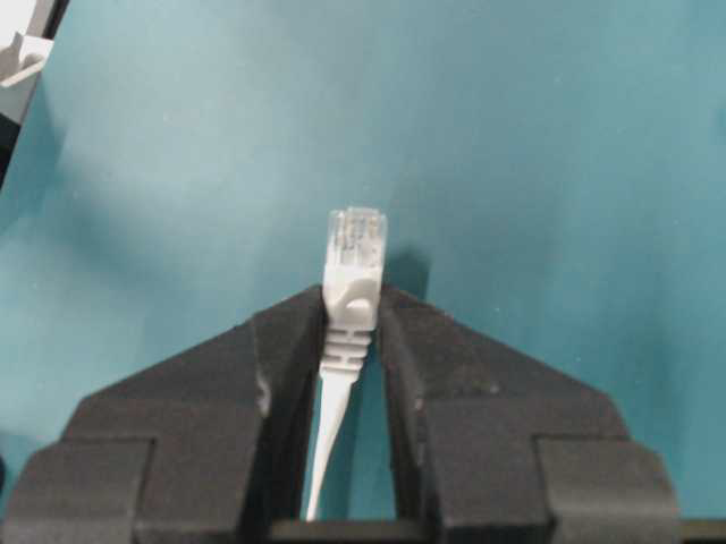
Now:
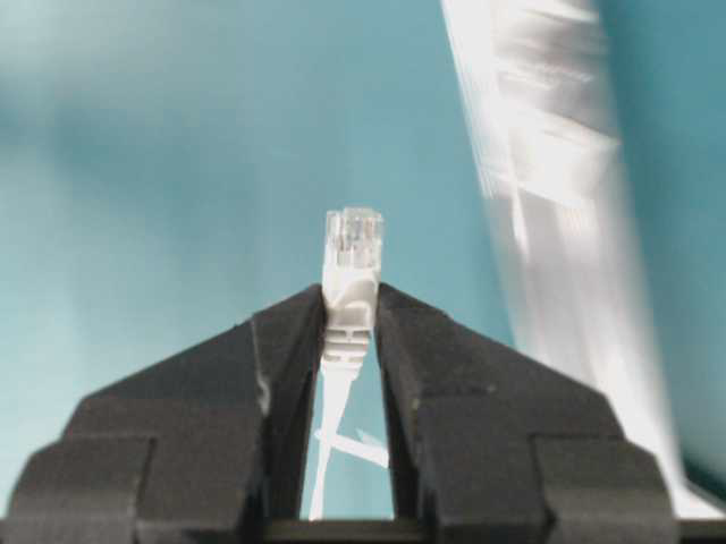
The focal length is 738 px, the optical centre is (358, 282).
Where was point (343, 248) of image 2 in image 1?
moved
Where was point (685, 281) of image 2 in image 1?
out of view
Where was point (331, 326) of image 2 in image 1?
moved
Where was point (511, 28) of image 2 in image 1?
out of view
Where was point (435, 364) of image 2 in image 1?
on the gripper
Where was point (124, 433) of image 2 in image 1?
on the gripper
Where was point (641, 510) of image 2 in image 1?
on the gripper
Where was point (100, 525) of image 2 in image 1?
on the gripper
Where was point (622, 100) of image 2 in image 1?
out of view
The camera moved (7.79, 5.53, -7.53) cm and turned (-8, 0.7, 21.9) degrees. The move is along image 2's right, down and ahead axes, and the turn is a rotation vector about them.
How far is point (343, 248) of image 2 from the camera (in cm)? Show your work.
Match in image 1: it moved, so can't triangulate
Depth ~ 14.5 cm
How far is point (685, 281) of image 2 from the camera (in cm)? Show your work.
Match in image 1: out of view, so can't triangulate
Depth ~ 21.4 cm
